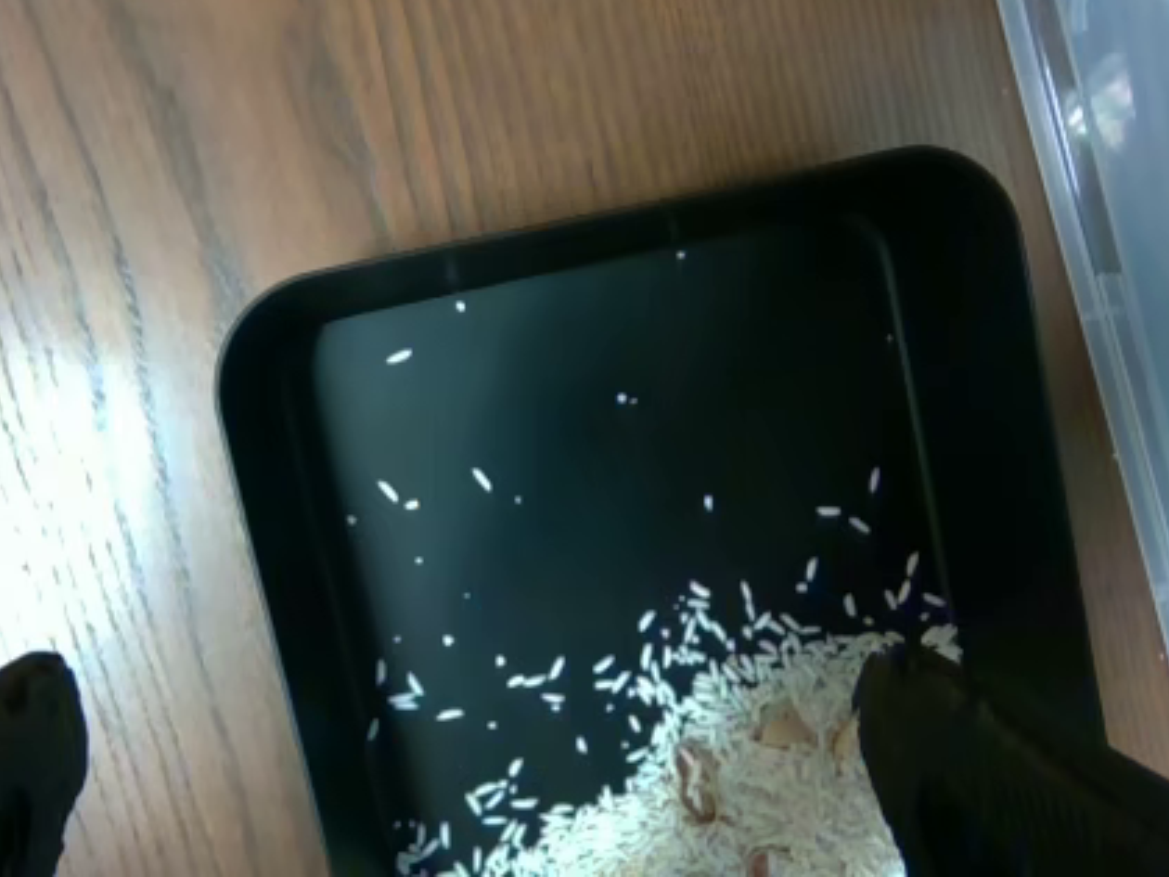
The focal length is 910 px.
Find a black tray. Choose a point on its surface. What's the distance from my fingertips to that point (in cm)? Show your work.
Where the fingertips would meet: at (458, 698), depth ≈ 9.5 cm
Black tray: at (802, 310), depth ≈ 24.6 cm
Forward = object depth − fingertip depth = 24.6 − 9.5 = 15.1 cm
Right of the fingertips ≈ 9.2 cm
Down from the fingertips ≈ -5.2 cm
Distance = √(forward² + right² + down²) = √(15.1² + 9.2² + (-5.2)²) = 18.4 cm
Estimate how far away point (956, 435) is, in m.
0.241
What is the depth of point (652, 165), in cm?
24.4
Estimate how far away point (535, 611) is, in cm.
24.3
